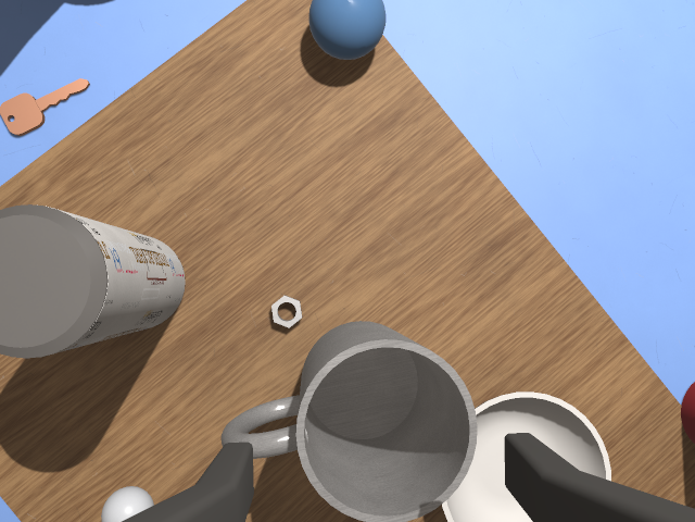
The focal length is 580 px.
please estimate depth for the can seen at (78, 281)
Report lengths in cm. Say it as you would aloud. twenty centimetres
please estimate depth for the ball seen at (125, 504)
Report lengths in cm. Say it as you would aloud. thirty centimetres
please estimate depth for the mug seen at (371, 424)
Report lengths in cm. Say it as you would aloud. thirty-three centimetres
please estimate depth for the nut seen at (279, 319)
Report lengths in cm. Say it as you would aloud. thirty-three centimetres
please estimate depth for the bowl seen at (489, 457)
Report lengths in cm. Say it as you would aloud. thirty-three centimetres
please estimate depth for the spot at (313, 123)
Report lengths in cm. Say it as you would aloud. thirty-four centimetres
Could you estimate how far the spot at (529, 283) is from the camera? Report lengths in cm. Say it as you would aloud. thirty-four centimetres
